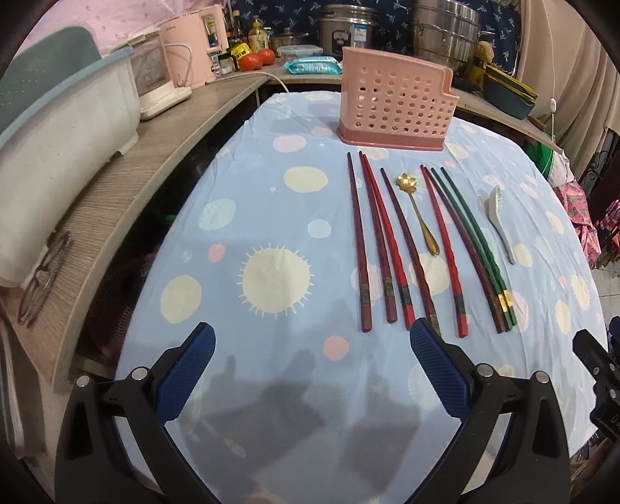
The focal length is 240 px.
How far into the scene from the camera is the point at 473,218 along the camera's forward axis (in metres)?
0.240

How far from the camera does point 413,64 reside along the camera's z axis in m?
0.216

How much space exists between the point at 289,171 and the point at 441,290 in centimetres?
22.0

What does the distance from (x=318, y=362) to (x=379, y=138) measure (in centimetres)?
30.9

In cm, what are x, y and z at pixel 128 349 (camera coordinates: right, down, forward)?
(-17.1, 9.2, 16.0)

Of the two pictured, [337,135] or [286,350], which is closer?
[286,350]

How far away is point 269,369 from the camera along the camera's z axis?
6.31 inches

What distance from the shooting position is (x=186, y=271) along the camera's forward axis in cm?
20.7

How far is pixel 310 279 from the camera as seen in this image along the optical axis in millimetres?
203

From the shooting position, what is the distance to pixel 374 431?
0.430ft

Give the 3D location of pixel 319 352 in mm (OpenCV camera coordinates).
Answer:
(7, 76, 168)

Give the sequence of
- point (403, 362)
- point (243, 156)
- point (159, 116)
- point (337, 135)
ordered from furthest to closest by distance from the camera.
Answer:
1. point (159, 116)
2. point (337, 135)
3. point (243, 156)
4. point (403, 362)

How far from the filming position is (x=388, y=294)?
0.193 meters

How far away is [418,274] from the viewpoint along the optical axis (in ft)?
0.668

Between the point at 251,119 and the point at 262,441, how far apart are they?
18.68 inches

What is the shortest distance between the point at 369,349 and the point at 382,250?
0.303ft

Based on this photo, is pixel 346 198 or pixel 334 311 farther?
pixel 346 198
